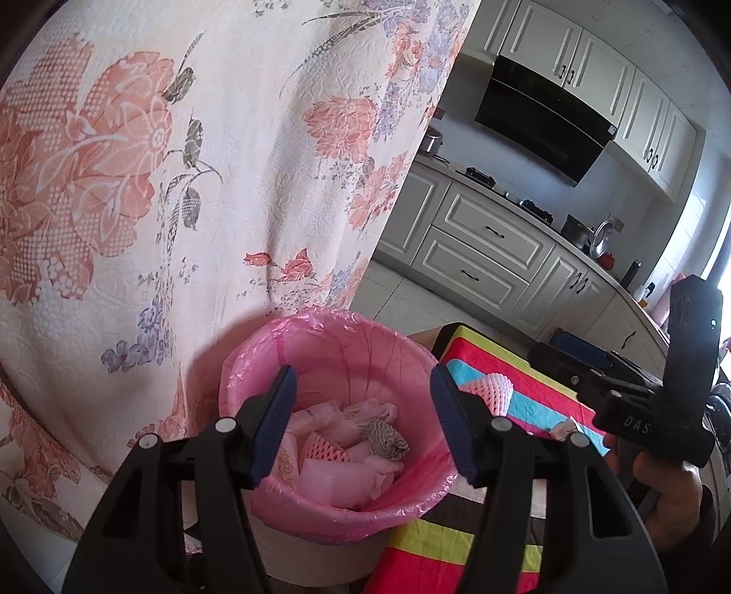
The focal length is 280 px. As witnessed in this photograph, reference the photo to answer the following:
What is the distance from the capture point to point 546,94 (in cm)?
114.3

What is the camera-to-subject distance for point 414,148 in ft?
1.581

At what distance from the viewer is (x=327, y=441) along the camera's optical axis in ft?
1.065

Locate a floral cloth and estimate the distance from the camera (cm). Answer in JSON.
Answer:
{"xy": [183, 160], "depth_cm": 12.0}

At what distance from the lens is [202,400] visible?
254mm

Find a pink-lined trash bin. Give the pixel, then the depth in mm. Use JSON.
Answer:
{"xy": [338, 517], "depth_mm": 157}

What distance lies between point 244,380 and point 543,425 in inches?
19.09

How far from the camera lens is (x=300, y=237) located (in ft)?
0.904

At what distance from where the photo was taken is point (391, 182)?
468 millimetres

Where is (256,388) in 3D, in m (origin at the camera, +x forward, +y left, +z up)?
(0.278, 0.115, -0.094)

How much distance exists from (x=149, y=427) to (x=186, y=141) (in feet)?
0.570

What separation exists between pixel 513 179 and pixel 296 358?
6.836ft

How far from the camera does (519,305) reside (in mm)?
1649

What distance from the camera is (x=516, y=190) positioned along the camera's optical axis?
1.771m

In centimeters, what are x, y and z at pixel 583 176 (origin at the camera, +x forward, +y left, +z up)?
(140.3, -157.0, 88.9)

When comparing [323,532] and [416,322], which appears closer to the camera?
[323,532]

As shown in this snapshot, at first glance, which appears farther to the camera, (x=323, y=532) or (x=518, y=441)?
(x=323, y=532)

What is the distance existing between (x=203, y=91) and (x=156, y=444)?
164 millimetres

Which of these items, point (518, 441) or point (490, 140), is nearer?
point (518, 441)
